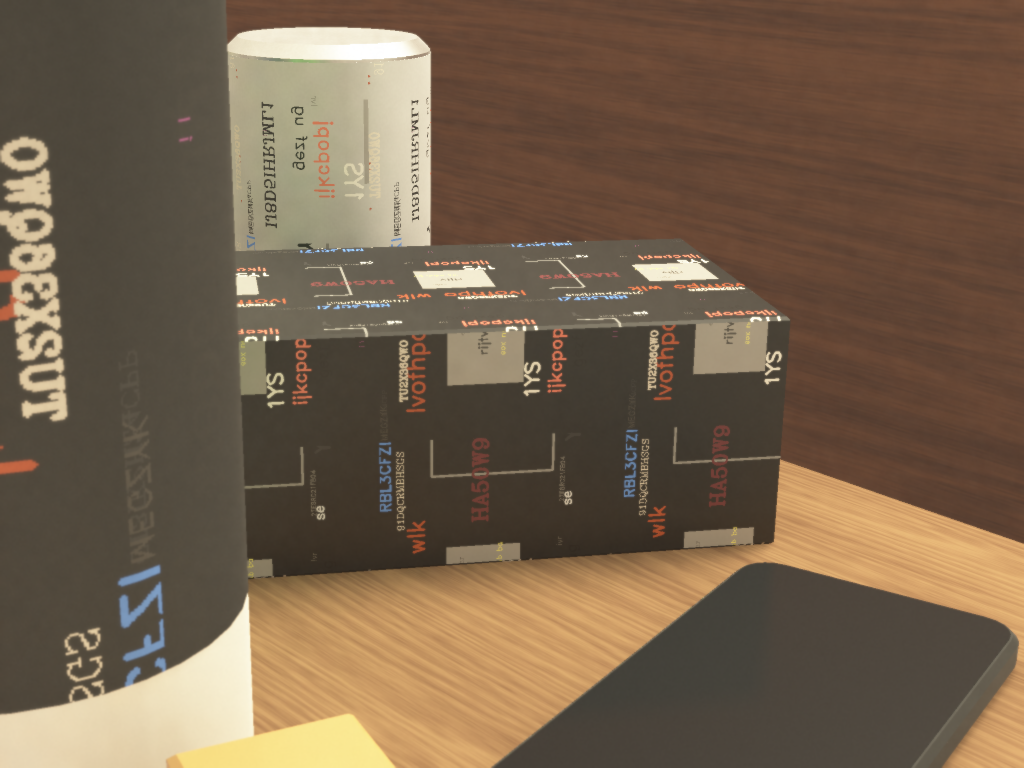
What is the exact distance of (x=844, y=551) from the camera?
1.383ft

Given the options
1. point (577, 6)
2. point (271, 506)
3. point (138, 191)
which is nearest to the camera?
point (138, 191)

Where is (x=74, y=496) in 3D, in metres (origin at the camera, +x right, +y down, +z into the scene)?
(-0.070, 0.018, 0.249)

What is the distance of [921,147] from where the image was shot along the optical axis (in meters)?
0.78

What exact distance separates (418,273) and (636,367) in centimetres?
7.7

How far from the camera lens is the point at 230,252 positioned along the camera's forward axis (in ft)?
0.90

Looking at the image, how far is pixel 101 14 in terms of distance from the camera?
0.762ft

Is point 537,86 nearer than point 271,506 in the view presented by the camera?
No

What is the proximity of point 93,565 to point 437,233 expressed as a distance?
83.1 cm

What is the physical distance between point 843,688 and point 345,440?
5.37 inches

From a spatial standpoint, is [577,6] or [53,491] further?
[577,6]

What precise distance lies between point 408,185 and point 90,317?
0.26 m

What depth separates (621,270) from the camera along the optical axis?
45.1cm

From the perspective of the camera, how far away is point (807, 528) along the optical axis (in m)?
0.44

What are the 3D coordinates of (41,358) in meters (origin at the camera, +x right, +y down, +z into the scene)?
(-0.072, -0.004, 0.240)

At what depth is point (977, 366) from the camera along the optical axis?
2.545ft

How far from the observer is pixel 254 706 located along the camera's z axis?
33.8cm

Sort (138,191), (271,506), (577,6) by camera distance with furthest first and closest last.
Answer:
(577,6)
(271,506)
(138,191)

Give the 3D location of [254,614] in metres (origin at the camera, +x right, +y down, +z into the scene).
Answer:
(-0.063, 0.056, 0.380)

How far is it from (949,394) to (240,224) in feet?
1.40

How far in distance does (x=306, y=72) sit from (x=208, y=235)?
224mm

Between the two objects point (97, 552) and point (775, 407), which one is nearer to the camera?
point (97, 552)

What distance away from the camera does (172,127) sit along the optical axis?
24.8cm
